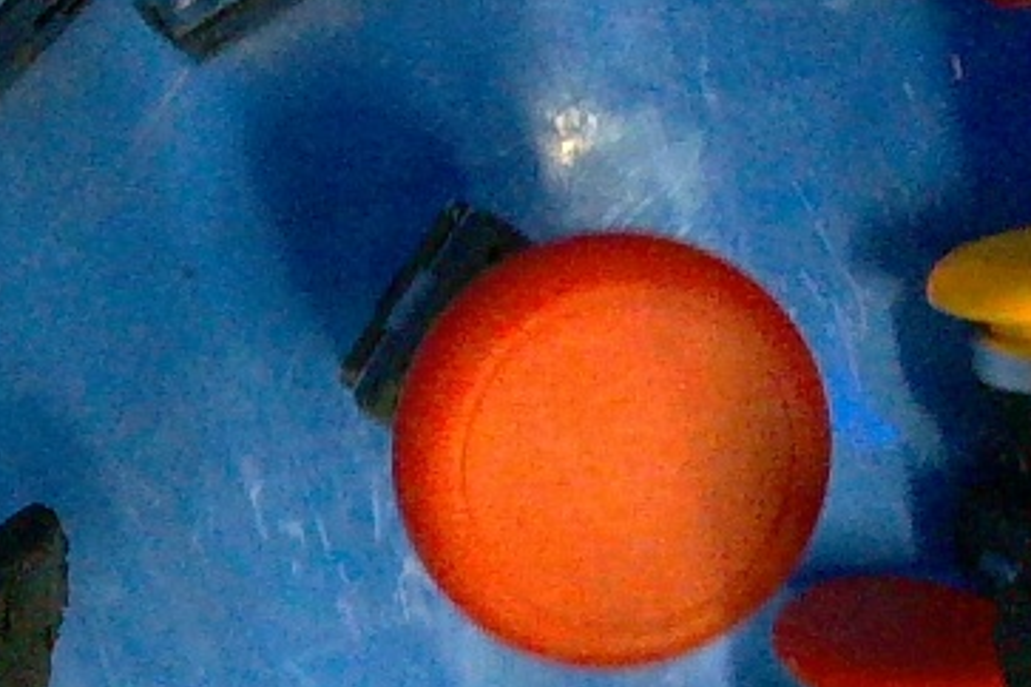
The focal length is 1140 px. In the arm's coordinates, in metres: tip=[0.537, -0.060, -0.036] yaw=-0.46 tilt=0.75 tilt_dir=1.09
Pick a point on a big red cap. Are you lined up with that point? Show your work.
Big red cap: at (612, 447)
Spot straight below the gripper: (524, 559)
Offset right in the image ≈ 0.006 m
Offset up in the image ≈ 0.008 m
Image right, in the arm's axes = (cos(yaw), sin(yaw)) = (cos(-0.46), sin(-0.46)) = (0.896, -0.444)
Image up, in the arm's axes = (-sin(yaw), cos(yaw)) = (0.444, 0.896)
Move = offset right × image right + offset up × image up = 0.006 × (0.896, -0.444) + 0.008 × (0.444, 0.896) = (0.009, 0.005) m
Target = tip + move = (0.537, -0.060) + (0.009, 0.005) = (0.546, -0.055) m
Length of the move = √(0.009² + 0.005²) = 0.010 m
Lined up (within 0.02 m)? 0.010 < 0.02, so yes
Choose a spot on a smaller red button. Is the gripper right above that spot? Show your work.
Smaller red button: at (893, 657)
Spot straight below the gripper: (524, 559)
Offset right in the image ≈ 0.057 m
Offset up in the image ≈ -0.011 m
Image right, in the arm's axes = (cos(yaw), sin(yaw)) = (cos(-0.46), sin(-0.46)) = (0.896, -0.444)
Image up, in the arm's axes = (-sin(yaw), cos(yaw)) = (0.444, 0.896)
Move = offset right × image right + offset up × image up = 0.057 × (0.896, -0.444) + (-0.011) × (0.444, 0.896) = (0.046, -0.035) m
Target = tip + move = (0.537, -0.060) + (0.046, -0.035) = (0.583, -0.095) m
Length of the move = √(0.046² + (-0.035)²) = 0.058 m
Lined up (within 0.02 m)? 0.058 ≥ 0.02, so no
